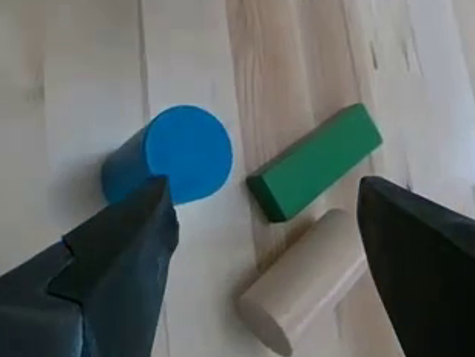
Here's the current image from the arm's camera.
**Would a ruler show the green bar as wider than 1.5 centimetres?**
yep

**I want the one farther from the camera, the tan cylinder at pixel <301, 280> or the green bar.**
The green bar is farther.

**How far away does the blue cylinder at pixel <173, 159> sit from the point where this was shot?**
Close to 15 centimetres.

